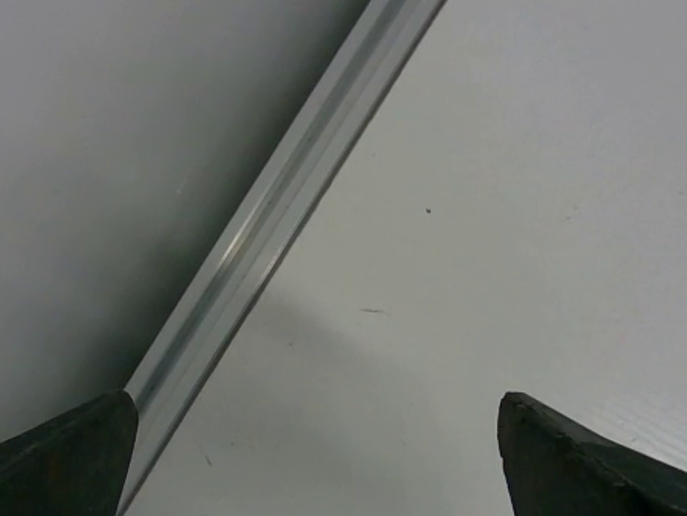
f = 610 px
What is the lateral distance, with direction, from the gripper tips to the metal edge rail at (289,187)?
1.8 cm to the left.
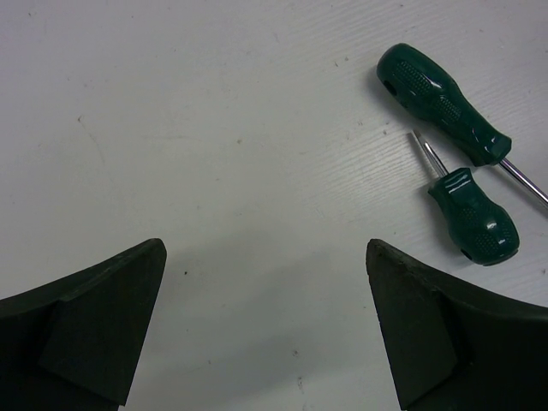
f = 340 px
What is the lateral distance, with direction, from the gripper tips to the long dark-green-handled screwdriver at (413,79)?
8.8 cm to the right.
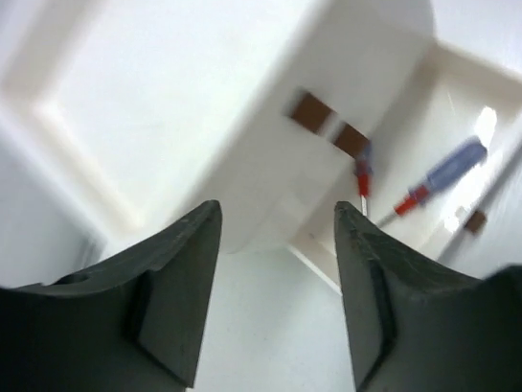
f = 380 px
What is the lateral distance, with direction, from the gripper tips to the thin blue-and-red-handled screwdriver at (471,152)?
18.3 cm to the right.
